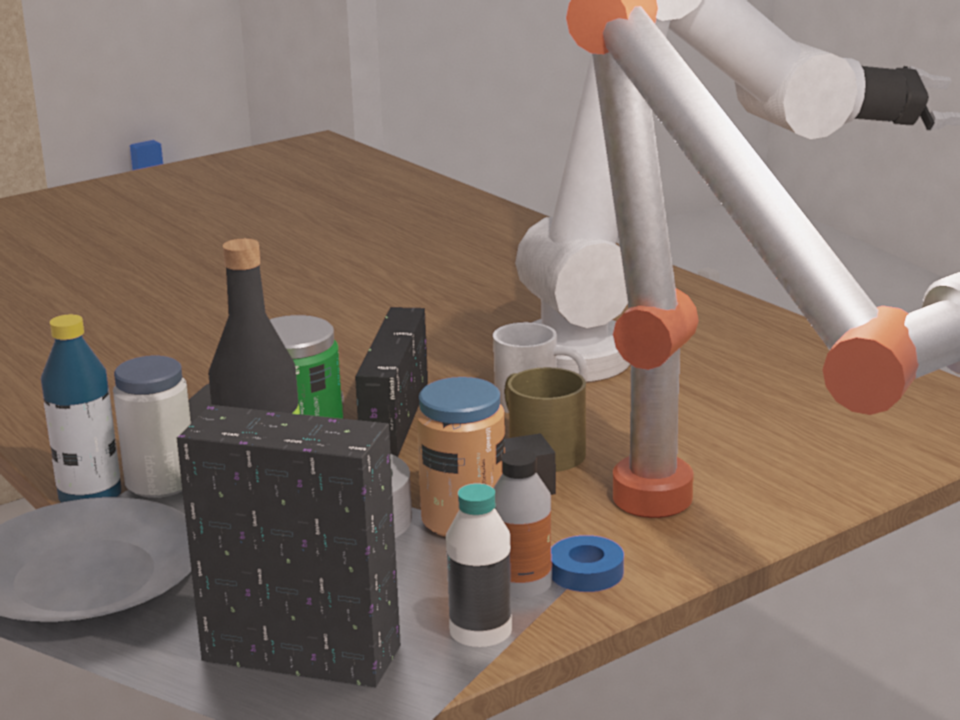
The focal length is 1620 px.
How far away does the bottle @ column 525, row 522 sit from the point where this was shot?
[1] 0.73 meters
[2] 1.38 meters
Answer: 2
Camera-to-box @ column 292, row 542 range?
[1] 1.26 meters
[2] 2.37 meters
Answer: 1
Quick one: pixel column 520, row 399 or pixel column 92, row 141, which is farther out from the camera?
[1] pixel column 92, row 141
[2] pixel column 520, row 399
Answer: 1
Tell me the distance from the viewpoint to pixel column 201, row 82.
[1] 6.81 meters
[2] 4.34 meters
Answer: 2
